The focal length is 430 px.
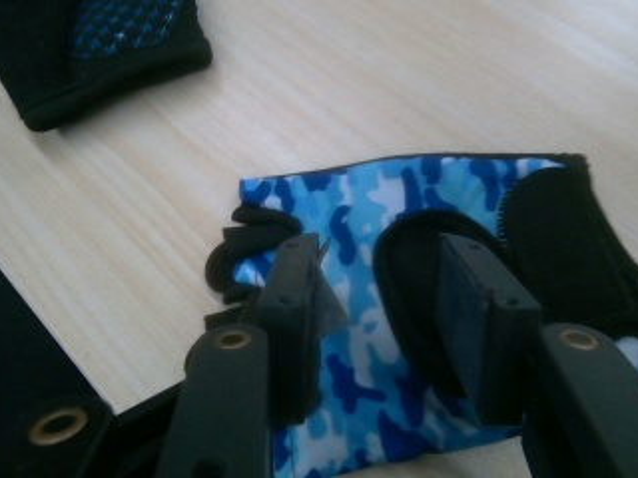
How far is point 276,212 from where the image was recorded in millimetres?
143

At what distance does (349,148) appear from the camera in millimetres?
153

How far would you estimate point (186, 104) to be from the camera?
16.7 centimetres

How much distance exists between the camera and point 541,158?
136 millimetres

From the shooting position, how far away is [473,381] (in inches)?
2.95

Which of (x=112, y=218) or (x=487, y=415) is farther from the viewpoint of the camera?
(x=112, y=218)

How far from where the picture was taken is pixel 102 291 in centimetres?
14.2

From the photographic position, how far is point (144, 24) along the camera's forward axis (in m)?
0.165

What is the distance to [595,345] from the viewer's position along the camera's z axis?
0.212 ft

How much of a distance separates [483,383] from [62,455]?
0.061 meters

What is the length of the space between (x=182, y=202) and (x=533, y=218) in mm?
114

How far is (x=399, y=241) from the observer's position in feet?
0.426

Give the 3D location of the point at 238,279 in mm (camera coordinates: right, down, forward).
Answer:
(-25, 13, 135)

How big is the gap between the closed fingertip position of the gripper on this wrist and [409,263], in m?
0.014

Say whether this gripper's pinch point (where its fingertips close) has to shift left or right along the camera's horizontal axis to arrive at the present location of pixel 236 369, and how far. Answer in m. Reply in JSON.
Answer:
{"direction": "left", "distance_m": 0.025}

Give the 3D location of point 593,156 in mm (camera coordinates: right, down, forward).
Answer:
(94, -28, 144)

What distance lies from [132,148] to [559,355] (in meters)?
0.152

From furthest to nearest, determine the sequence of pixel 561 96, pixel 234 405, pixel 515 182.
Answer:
pixel 561 96
pixel 515 182
pixel 234 405

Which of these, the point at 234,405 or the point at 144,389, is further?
the point at 144,389

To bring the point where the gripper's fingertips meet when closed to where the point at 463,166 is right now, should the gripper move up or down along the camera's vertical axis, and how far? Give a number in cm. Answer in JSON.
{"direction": "up", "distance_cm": 3.0}

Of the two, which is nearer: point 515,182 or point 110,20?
point 515,182

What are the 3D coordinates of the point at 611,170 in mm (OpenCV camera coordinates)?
(99, -23, 142)

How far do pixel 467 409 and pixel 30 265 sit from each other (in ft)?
0.473

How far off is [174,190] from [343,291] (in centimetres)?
7.4

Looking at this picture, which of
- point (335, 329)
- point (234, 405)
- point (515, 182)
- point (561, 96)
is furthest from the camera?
point (561, 96)

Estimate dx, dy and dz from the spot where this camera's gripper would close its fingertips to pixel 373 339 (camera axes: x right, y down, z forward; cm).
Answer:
(0.1, 2.0, 0.4)
